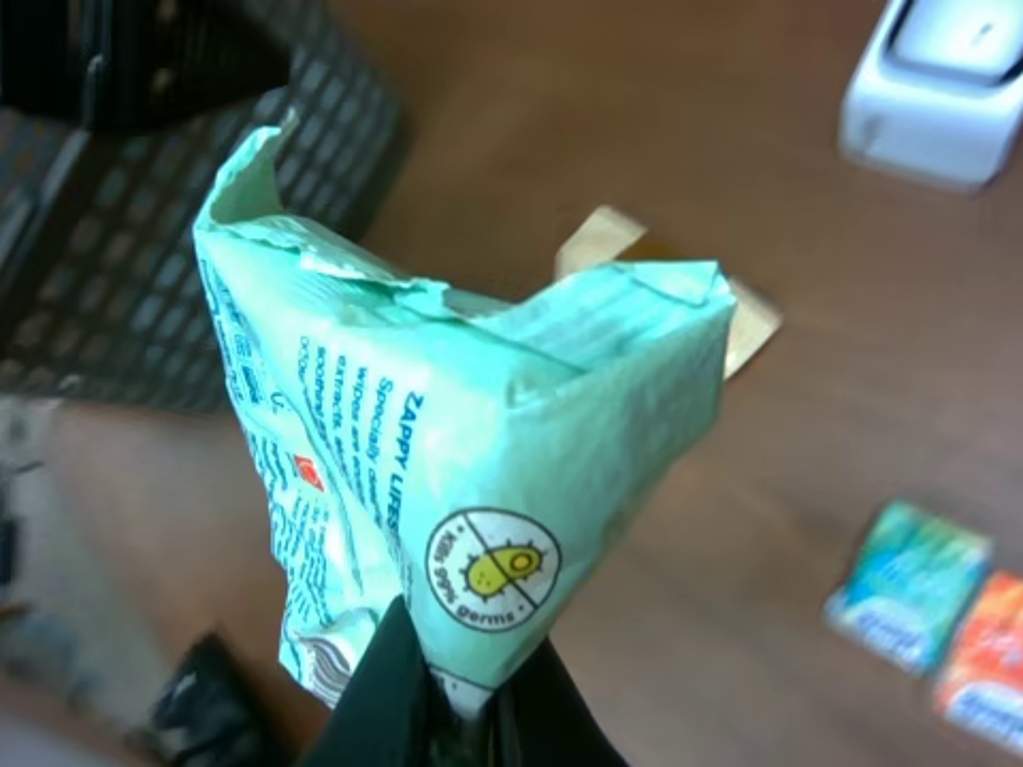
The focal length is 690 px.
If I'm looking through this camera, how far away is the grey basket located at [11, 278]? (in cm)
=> 42.6 cm.
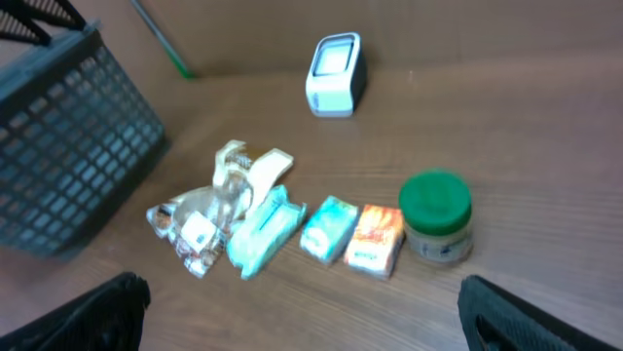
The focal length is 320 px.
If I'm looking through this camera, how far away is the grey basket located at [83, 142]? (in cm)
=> 57.7 cm.
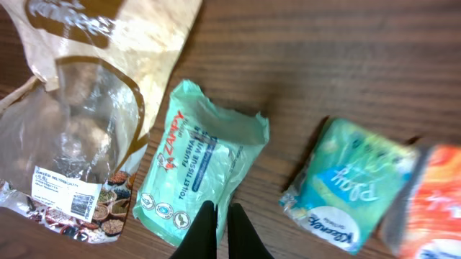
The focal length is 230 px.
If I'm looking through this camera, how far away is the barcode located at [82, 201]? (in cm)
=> 18.4 cm.
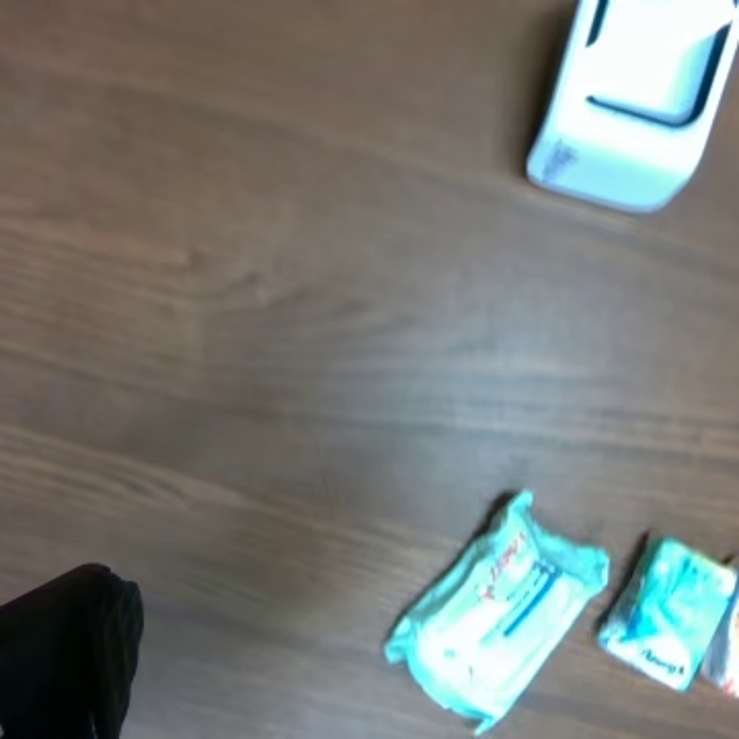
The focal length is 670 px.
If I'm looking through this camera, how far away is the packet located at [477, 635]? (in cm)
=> 36.6 cm.
